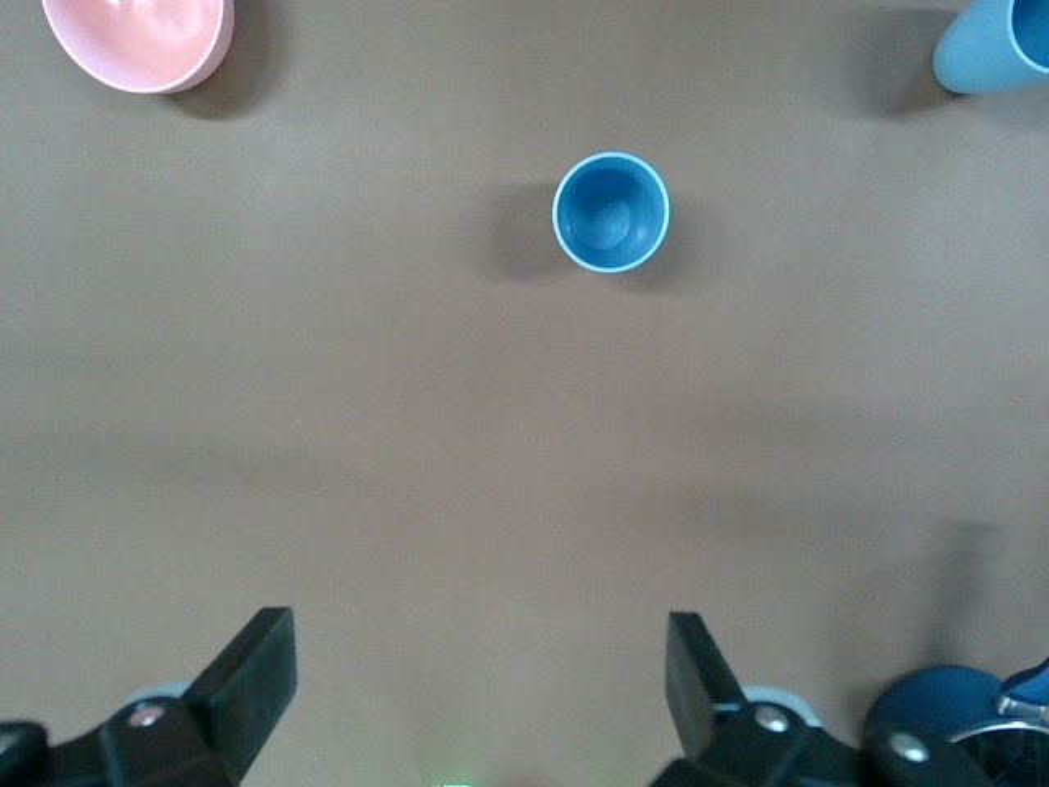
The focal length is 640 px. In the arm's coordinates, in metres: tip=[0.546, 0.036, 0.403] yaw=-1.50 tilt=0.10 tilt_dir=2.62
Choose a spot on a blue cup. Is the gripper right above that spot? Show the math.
Blue cup: pixel (610, 200)
Spot straight below the gripper: (538, 370)
Offset right in the image ≈ 0.060 m
Offset up in the image ≈ 0.143 m
Image right, in the arm's axes = (cos(yaw), sin(yaw)) = (cos(-1.50), sin(-1.50)) = (0.071, -0.997)
Image up, in the arm's axes = (-sin(yaw), cos(yaw)) = (0.997, 0.071)
Move = offset right × image right + offset up × image up = 0.060 × (0.071, -0.997) + 0.143 × (0.997, 0.071) = (0.147, -0.050) m
Goal = tip + move = (0.546, 0.036) + (0.147, -0.050) = (0.693, -0.014) m
Length of the move = √(0.147² + (-0.050)²) = 0.155 m
Lined up (within 0.02 m)? 0.155 ≥ 0.02, so no
